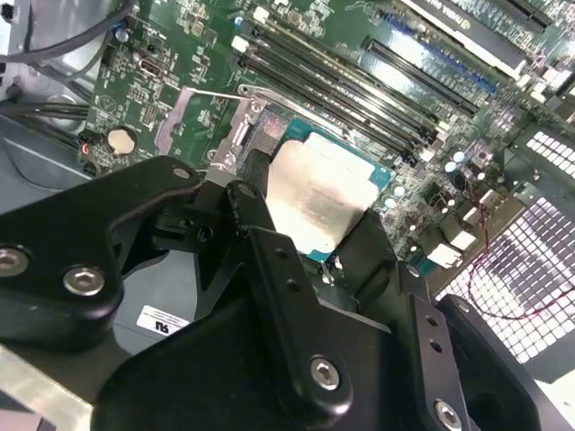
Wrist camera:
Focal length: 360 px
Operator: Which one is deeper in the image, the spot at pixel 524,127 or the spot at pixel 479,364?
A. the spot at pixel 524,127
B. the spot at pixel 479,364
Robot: A
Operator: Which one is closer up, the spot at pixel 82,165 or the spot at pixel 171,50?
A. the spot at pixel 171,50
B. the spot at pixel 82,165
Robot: A
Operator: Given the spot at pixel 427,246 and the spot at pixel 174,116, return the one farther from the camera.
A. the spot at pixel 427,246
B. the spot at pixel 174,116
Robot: A
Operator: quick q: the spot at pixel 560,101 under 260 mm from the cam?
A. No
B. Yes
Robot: B
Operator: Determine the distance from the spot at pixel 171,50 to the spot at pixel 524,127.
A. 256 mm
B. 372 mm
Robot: A
